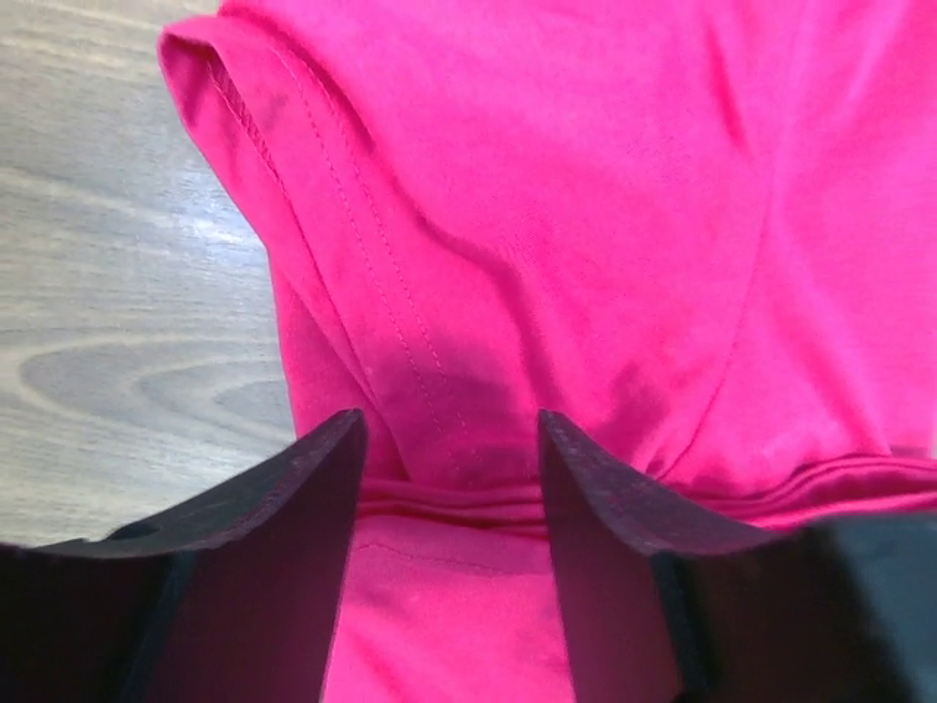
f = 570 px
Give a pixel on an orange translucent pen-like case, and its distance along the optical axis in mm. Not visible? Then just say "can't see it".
can't see it
is there a red cloth here
yep
